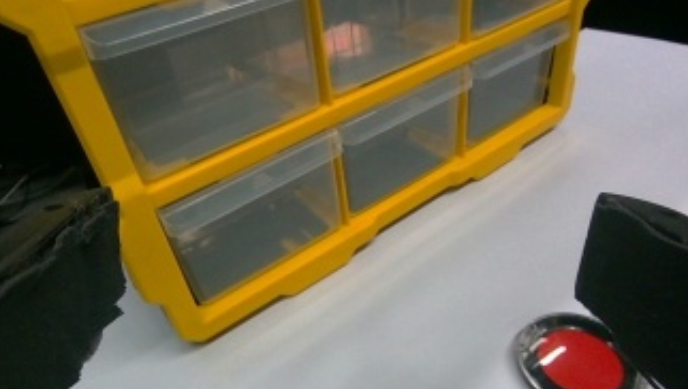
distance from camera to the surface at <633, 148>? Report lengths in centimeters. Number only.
41.9
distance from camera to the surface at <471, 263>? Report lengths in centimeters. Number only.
33.0
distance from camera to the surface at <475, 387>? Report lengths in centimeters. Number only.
25.9
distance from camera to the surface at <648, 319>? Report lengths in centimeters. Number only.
8.0
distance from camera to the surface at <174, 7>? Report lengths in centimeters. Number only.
19.7
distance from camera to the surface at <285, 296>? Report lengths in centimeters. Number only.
32.2
